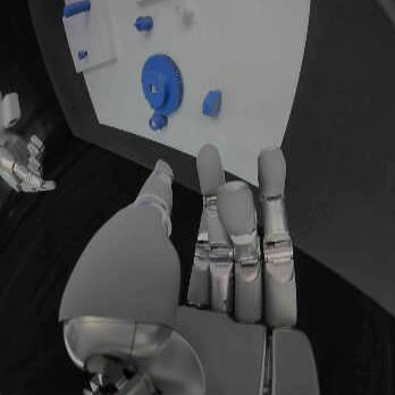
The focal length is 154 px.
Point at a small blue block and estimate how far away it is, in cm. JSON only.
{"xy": [212, 103], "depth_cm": 12.7}
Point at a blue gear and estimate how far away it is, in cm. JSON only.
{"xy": [161, 82], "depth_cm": 14.4}
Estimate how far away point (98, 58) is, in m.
0.172
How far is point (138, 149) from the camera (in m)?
0.297
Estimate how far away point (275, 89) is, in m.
0.104
